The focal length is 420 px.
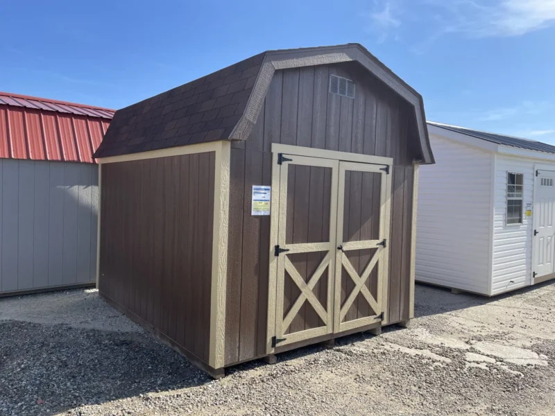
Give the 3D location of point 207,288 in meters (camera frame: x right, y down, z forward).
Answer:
(-0.64, 0.73, 3.79)

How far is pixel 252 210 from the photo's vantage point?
3.85 meters

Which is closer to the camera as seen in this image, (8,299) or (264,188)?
(264,188)

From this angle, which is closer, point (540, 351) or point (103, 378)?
point (103, 378)

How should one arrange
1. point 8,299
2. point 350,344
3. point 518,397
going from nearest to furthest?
point 518,397 < point 350,344 < point 8,299

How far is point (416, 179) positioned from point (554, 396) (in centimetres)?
270

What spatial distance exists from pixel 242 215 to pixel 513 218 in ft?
18.8

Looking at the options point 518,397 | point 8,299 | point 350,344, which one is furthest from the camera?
point 8,299

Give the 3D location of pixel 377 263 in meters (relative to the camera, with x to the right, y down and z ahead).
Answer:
(1.18, 0.65, 4.91)

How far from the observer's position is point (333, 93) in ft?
14.6

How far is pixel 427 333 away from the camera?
16.9ft

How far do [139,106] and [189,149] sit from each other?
1.97m

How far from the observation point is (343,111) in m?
4.55

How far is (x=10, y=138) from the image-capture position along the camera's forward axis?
6.11 meters

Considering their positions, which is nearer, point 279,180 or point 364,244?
point 279,180

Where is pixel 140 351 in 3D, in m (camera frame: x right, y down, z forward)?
(-1.37, 1.44, 4.20)

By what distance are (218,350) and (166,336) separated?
3.30 ft

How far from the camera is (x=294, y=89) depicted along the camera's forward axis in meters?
4.13

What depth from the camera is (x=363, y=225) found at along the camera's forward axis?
186 inches

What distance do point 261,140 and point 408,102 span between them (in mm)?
2080

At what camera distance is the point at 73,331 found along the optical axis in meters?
4.71

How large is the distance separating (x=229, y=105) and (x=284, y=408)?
101 inches

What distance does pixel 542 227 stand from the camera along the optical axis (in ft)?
26.4
